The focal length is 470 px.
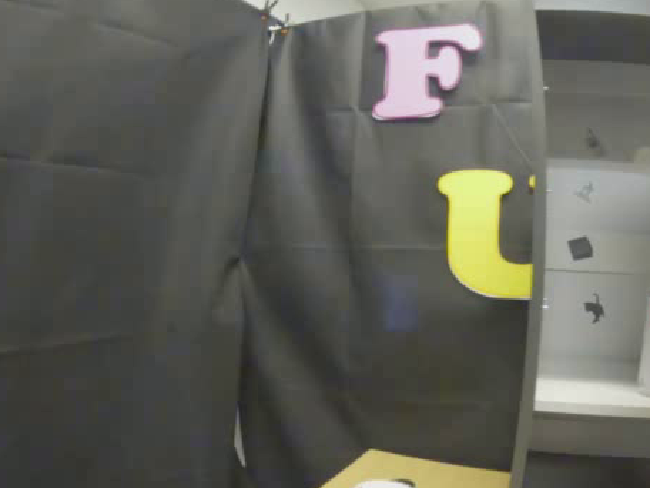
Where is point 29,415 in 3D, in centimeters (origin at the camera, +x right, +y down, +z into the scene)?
(-62.9, 36.1, 73.3)

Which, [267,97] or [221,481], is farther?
[267,97]

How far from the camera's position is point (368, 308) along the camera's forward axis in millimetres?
1100

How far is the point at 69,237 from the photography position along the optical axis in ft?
2.842

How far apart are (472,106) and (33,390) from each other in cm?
124.5

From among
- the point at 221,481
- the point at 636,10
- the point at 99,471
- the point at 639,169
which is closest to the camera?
the point at 636,10

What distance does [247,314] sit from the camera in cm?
121.4

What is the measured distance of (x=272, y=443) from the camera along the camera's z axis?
118.8 cm

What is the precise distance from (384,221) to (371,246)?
0.075 metres

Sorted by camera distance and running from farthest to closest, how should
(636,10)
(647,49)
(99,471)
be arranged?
1. (99,471)
2. (647,49)
3. (636,10)

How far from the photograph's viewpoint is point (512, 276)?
936 millimetres

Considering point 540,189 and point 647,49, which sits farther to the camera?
point 647,49

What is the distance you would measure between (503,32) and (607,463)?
1.215 meters

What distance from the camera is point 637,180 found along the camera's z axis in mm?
696

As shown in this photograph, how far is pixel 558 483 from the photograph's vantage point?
0.591m

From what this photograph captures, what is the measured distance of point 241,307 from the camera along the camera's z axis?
47.73 inches

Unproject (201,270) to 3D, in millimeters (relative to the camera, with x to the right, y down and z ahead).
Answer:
(-314, 69, 1125)

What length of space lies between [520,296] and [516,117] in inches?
19.68

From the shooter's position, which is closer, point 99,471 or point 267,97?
point 99,471

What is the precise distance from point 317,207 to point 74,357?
0.720 meters

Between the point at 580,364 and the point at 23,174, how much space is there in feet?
3.750

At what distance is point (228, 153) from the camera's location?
1.227 m

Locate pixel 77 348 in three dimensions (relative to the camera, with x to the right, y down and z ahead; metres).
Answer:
(-0.538, 0.229, 0.850)
